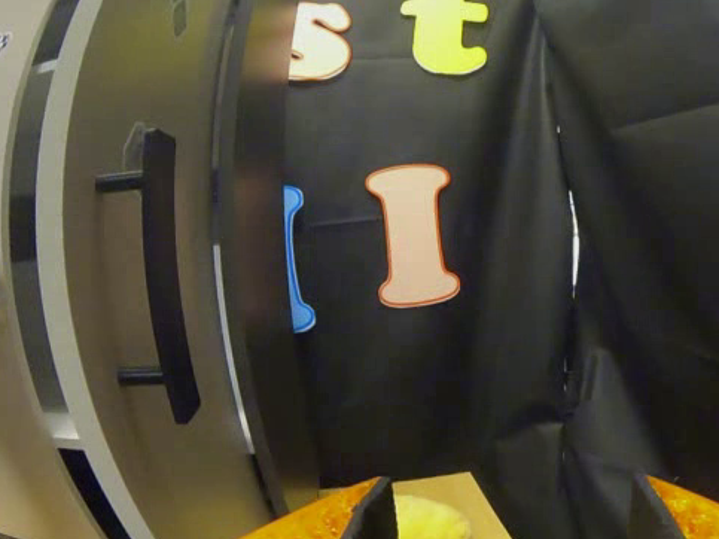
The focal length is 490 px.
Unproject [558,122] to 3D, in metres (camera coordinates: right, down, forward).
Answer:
(0.398, -0.357, 0.885)

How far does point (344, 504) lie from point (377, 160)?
2.753 feet

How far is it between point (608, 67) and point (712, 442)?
735mm

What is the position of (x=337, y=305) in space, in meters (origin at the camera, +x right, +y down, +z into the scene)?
(-0.044, 0.077, 0.899)

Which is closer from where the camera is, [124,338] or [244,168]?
[124,338]

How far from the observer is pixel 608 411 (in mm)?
788

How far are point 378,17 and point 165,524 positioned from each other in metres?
1.046

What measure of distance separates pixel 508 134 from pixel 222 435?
33.90 inches

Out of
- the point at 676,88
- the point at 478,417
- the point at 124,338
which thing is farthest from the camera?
the point at 478,417

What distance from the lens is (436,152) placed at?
0.914 metres

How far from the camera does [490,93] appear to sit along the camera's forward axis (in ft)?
3.025

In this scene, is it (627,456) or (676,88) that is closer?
(676,88)

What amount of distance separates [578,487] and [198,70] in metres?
1.012

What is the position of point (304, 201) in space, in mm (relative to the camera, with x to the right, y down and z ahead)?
(-109, -143, 893)

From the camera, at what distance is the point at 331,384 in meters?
0.898

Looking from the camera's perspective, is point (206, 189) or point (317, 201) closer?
point (206, 189)

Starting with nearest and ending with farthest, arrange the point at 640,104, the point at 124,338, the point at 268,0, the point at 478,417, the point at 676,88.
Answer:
the point at 124,338 < the point at 268,0 < the point at 676,88 < the point at 640,104 < the point at 478,417

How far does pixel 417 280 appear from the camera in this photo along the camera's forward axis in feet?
2.992

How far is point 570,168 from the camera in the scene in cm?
86.3

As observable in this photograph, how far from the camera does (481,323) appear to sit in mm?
935

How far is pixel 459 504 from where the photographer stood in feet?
2.410

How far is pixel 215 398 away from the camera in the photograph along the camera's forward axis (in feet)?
1.190

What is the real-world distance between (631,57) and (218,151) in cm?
65.3
